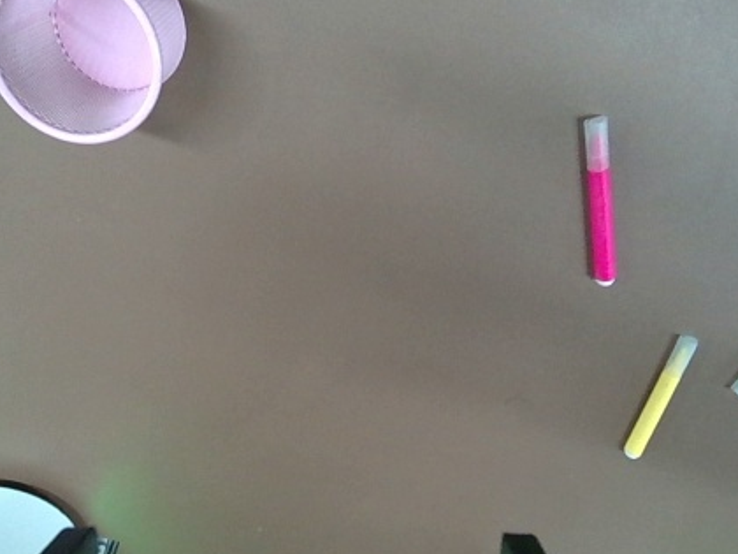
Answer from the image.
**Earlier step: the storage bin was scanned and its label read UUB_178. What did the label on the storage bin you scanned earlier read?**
The storage bin's label read UUB_178.

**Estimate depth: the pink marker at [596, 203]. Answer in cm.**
50.3 centimeters

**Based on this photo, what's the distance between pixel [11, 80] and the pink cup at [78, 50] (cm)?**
8.1 centimeters

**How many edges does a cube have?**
Twelve edges

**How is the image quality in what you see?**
The image is a bit soft and grainy, with fairly dim, uneven lighting.

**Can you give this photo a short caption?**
Tabletop with scattered markers and a mesh cup

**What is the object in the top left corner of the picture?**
It's a round mesh holder, like a pen cup.

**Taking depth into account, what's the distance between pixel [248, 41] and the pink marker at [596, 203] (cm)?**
26.8 centimeters

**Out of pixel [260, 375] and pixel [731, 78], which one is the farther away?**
Pixel [260, 375]

